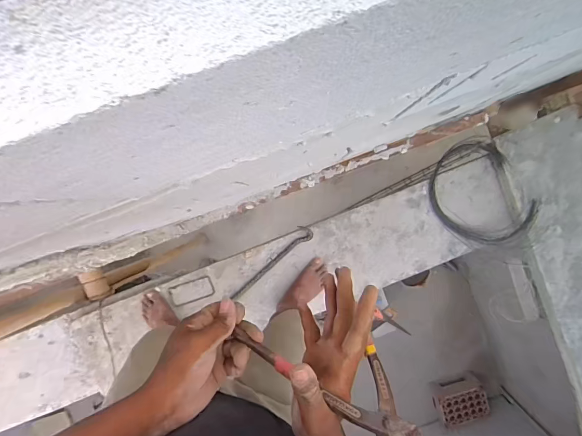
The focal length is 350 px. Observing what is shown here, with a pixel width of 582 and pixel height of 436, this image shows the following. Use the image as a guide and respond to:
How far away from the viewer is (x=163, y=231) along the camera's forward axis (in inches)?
41.32

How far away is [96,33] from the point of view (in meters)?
0.108

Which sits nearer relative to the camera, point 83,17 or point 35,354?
point 83,17

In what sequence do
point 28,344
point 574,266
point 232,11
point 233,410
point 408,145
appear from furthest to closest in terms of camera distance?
point 28,344 → point 574,266 → point 408,145 → point 233,410 → point 232,11

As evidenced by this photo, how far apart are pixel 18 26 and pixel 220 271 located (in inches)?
48.03

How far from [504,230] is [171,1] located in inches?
55.56

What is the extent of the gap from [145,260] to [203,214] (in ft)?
3.960

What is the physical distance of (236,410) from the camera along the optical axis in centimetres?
36.3

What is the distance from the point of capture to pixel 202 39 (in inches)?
4.25

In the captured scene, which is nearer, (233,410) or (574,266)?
(233,410)

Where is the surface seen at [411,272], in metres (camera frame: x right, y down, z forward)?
(0.455, 0.205, 1.295)

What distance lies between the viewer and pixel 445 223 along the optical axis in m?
1.269

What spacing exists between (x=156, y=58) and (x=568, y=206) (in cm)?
158.3

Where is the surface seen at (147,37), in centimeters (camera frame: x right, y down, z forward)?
(-4.2, -5.3, 10.8)

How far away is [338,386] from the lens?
12.52 inches

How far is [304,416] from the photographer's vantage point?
29.7cm

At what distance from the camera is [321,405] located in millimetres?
297

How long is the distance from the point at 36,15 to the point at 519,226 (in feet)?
4.856

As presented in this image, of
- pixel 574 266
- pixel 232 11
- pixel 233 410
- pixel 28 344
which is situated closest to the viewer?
pixel 232 11

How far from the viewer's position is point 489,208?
1.250 metres

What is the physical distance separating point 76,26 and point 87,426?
0.313 m

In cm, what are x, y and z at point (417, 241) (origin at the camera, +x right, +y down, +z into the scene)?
(47.2, 8.7, 127.7)

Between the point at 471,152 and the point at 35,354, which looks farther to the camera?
the point at 35,354
